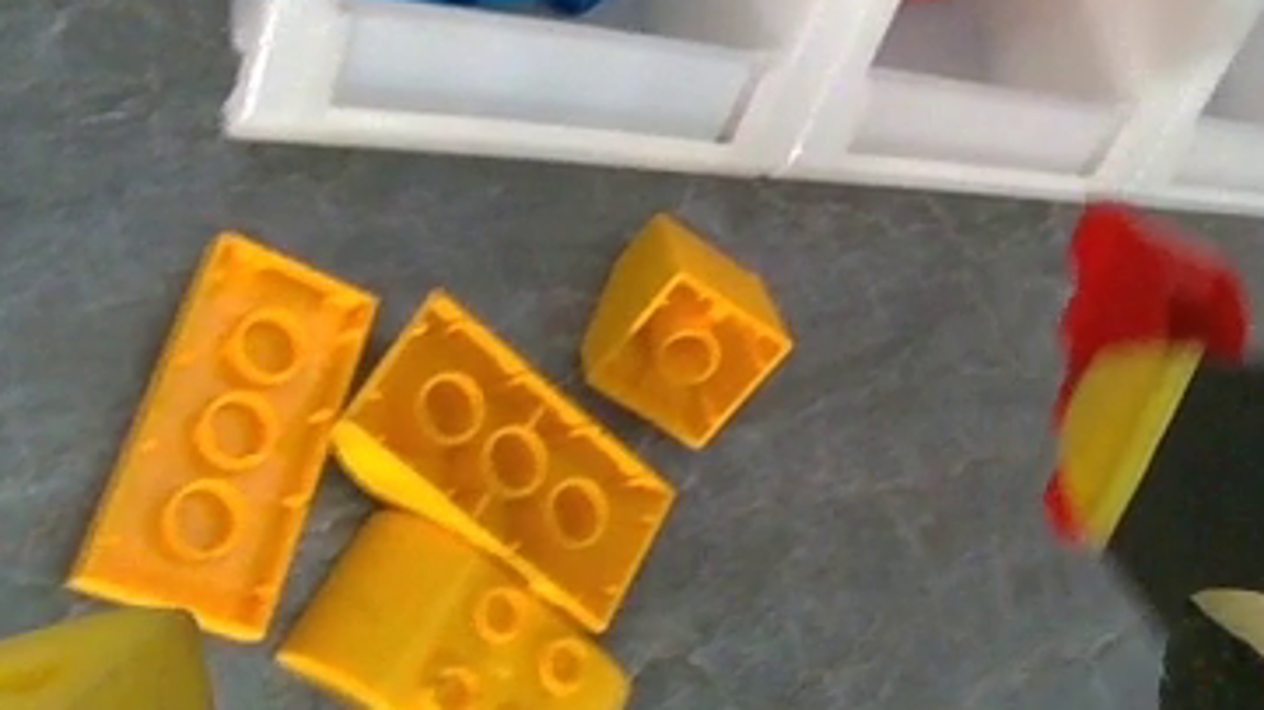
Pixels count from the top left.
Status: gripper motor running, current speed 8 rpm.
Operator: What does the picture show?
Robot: Several yellow toy building bricks lie on a grey surface near a white divided container, with a red and yellow object at the right.
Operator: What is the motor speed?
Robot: The motor speed is 8 rpm.
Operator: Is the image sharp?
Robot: No, it looks rather soft and slightly blurry.
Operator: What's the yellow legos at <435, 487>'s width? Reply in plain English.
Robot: Probably around 3.4 centimeters.
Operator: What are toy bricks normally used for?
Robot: They are snapped together to build models and structures.
